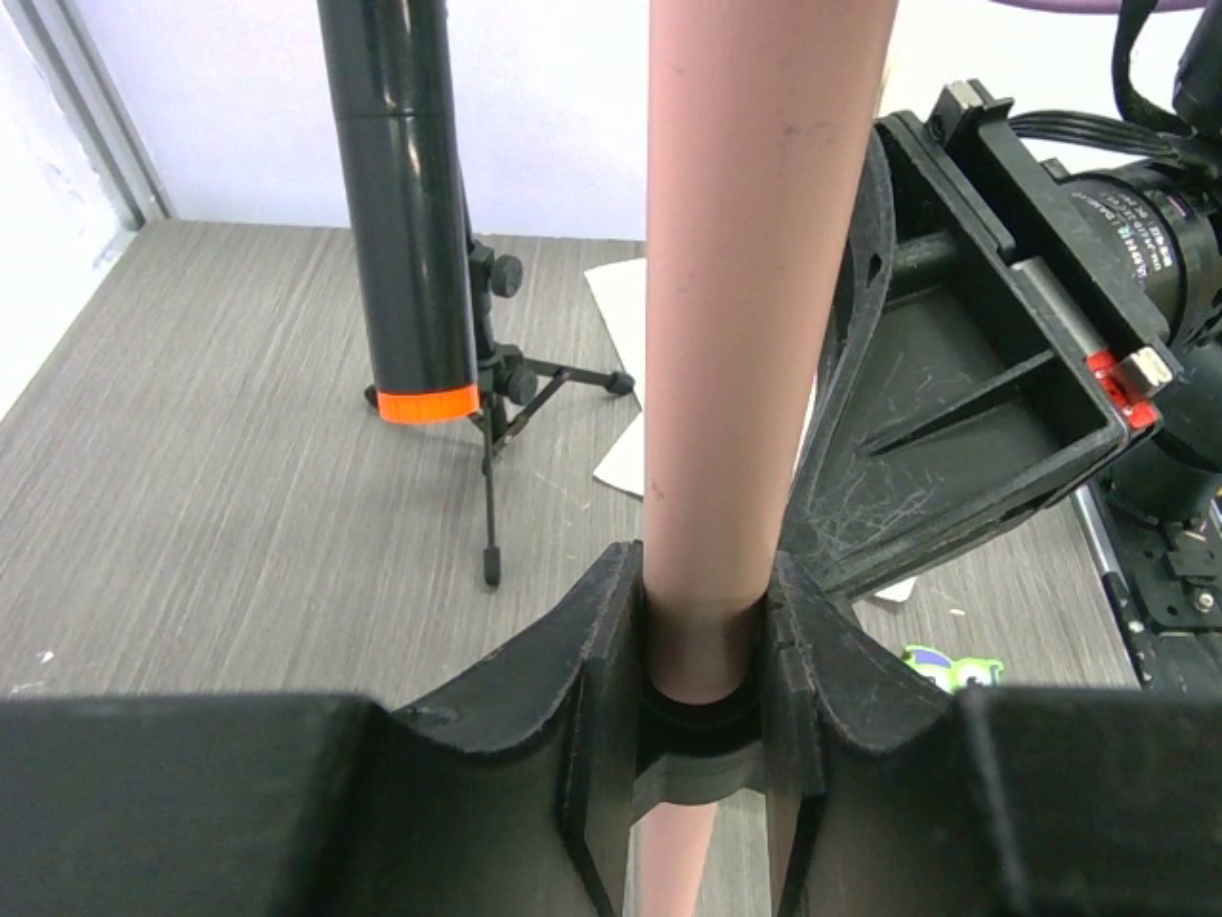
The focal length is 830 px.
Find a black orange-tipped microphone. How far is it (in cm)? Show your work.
Location: (386, 190)
Opposite edges: (349, 214), (463, 203)
Apparent size = sqrt((463 - 349)**2 + (214 - 203)**2) = 115 px
Physical size ~ 3.4 cm
Depth = focal length * physical size / apparent size = 830 * 3.4 / 115 = 24.5 cm
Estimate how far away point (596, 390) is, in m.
0.585
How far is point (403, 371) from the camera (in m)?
0.264
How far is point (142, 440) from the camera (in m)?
0.530
